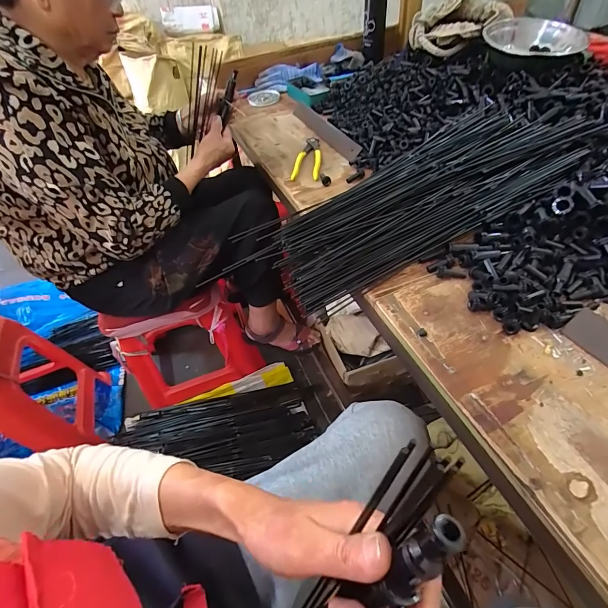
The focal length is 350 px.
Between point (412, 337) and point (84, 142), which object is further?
point (84, 142)

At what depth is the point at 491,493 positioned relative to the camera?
933 mm

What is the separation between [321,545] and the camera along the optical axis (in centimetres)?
19.8

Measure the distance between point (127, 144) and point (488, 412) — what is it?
754 millimetres

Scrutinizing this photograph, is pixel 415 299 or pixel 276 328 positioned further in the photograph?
pixel 276 328

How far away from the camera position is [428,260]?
0.515 meters

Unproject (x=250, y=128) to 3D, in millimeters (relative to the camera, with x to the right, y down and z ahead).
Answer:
(-136, -448, 894)

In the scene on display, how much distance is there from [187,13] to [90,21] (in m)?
1.915

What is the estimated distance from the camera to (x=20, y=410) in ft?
2.807

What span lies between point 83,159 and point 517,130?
2.483 feet

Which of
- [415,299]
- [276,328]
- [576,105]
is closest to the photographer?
[415,299]

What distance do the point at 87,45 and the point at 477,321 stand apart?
77.2cm

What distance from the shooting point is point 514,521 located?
892 mm

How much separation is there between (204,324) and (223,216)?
0.330 metres

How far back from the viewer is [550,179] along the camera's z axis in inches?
21.75

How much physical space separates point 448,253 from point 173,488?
44.5 cm

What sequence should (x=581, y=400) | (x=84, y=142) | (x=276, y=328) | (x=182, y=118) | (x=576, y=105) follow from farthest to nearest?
(x=276, y=328), (x=182, y=118), (x=576, y=105), (x=84, y=142), (x=581, y=400)

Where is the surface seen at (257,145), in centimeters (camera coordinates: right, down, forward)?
(-10.9, -37.2, 82.5)

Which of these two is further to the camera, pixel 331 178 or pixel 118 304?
pixel 118 304

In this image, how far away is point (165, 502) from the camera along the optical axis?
0.296 meters

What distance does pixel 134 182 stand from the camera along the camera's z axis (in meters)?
0.680

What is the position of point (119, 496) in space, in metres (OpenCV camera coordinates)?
(-0.164, 0.171, 0.314)

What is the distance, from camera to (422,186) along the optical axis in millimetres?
583
